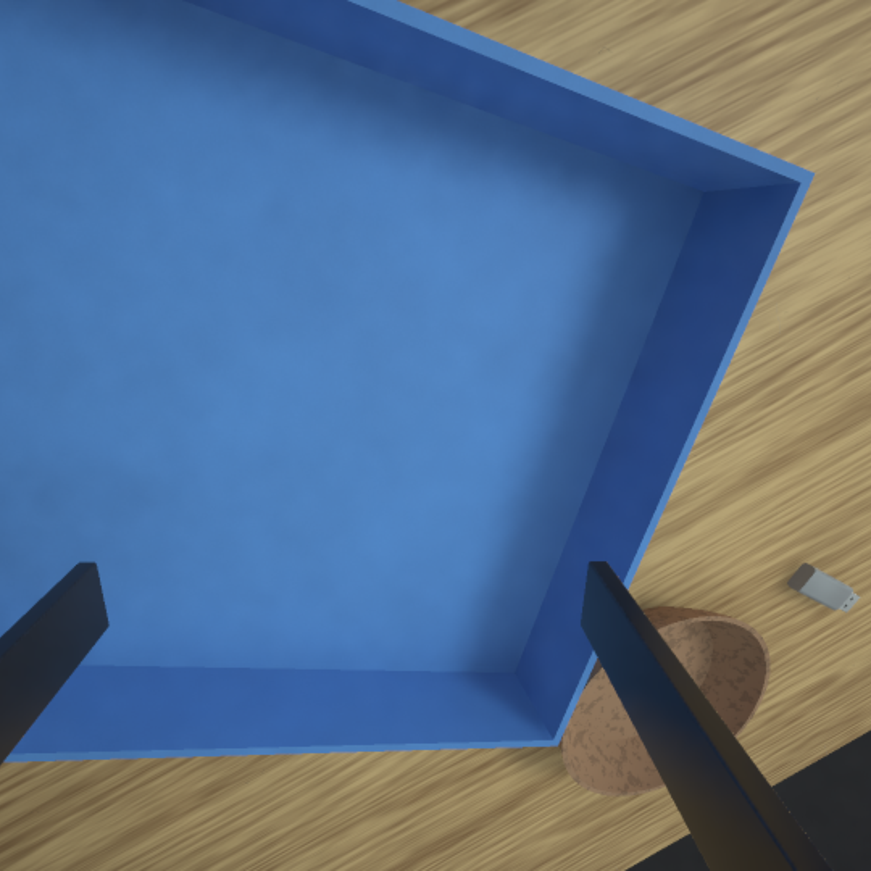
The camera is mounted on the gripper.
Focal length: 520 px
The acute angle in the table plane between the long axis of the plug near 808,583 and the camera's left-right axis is 32°.
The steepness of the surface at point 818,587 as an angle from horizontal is 1°.
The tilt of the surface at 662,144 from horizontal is 90°.
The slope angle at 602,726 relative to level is 0°.
